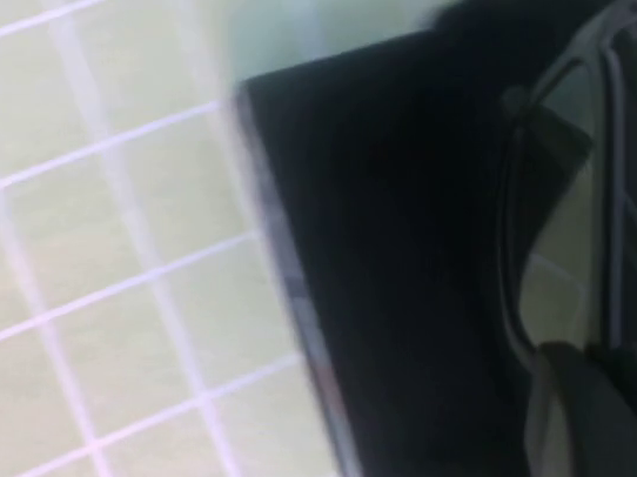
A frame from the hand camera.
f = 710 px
[request] What distance separates the point at x=54, y=114 from the camera? [cm]
[reply] The point at x=54, y=114 sits about 24.8 centimeters away.
[request] Is the point at x=458, y=266 less than 13 centimeters from the camera? Answer yes or no.
[reply] No
[request] What's the depth of the point at x=246, y=378 in this frame? [cm]
[reply] About 25.0 centimeters from the camera.
[request] What distance separates the point at x=246, y=378 from the point at x=54, y=114? [cm]
[reply] Around 11.2 centimeters, point to point.
[request] Distance, the point at x=458, y=266 to the point at x=38, y=307? [cm]
[reply] Somewhere around 14.3 centimeters.
[request] So how far away from us is the point at x=38, y=307 in this picture? [cm]
[reply] Its depth is about 24.4 centimeters.
[request] How far away does the point at x=495, y=199 sit from the point where this was shot? [cm]
[reply] Its depth is about 23.8 centimeters.
[request] Give me the depth of the point at x=301, y=241. [cm]
[reply] 24.0 centimeters, roughly.
